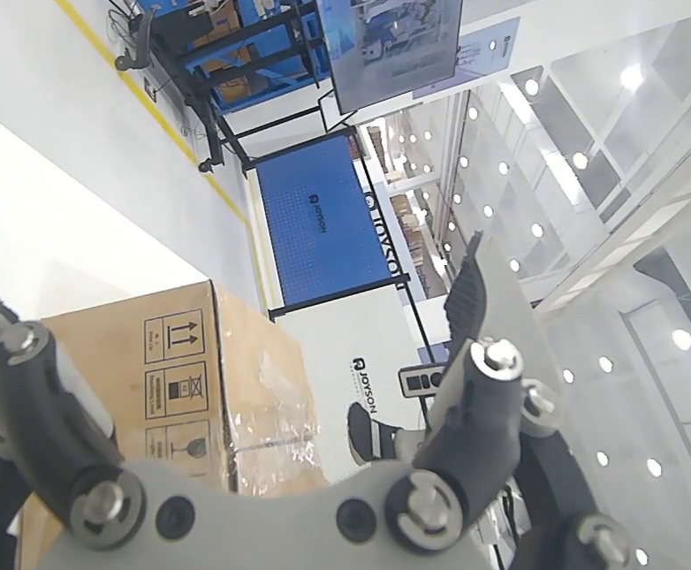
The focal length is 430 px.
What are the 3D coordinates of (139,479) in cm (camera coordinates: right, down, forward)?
(-3.1, 3.0, 6.3)

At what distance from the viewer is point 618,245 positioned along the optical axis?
5098mm

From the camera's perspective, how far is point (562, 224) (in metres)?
5.51

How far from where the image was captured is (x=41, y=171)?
14.04 inches

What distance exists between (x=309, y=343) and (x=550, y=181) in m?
3.69

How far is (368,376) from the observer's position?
3.25 m

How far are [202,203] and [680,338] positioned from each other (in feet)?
17.65

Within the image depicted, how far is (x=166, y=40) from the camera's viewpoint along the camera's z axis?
2.11 m

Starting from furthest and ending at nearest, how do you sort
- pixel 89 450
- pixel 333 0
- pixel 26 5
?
pixel 333 0 → pixel 26 5 → pixel 89 450

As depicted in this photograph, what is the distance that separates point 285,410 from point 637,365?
648.3 centimetres

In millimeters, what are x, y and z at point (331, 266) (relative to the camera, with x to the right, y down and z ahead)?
(-114, -155, 3592)

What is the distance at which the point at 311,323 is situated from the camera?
3474 mm

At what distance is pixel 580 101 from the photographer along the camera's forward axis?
461.3 cm

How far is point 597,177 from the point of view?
5052mm

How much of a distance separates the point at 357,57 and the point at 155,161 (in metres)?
1.39

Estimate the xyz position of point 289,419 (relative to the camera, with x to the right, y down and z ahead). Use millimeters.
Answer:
(-55, 129, 427)

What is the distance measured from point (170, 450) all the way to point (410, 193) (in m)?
5.74

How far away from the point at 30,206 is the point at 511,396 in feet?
1.36

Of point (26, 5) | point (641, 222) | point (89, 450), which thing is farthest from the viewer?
point (641, 222)

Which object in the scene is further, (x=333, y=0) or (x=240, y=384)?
(x=333, y=0)

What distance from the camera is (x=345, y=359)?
3323 millimetres

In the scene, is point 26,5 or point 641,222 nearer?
point 26,5

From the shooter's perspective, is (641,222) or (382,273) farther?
(641,222)
